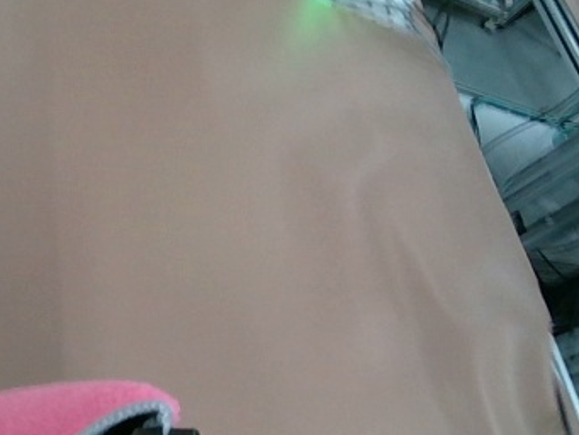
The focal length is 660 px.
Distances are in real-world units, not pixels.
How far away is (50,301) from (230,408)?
0.569 ft

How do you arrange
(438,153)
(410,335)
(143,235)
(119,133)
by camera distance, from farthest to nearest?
(438,153) → (410,335) → (119,133) → (143,235)

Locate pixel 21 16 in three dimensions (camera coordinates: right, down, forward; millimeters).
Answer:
(-267, -201, 627)

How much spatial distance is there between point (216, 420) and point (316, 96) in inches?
18.15

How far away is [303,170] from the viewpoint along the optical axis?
2.491 ft

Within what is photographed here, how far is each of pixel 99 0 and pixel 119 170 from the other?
227 mm

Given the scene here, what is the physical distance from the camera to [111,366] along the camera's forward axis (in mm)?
502

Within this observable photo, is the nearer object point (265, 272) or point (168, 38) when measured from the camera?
point (265, 272)

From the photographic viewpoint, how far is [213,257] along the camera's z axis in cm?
61.8

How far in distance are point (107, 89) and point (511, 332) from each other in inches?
21.92

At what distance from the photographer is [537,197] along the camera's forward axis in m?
1.866

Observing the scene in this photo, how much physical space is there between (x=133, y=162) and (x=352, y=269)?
26.4cm

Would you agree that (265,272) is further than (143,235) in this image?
Yes

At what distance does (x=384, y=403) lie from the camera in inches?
25.67

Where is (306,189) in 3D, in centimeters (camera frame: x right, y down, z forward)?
(1.7, -3.1, 74.7)

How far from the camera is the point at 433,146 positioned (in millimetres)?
954

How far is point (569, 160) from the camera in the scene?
1.703m

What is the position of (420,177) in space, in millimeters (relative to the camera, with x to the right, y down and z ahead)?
(168, -52, 892)

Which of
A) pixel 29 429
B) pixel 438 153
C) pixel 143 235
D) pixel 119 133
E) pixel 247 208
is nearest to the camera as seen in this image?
pixel 29 429

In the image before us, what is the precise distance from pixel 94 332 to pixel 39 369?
5.5 cm

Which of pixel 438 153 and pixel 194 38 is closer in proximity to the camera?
pixel 194 38

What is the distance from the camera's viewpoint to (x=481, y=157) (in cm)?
101.6

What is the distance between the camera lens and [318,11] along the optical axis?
3.170 feet
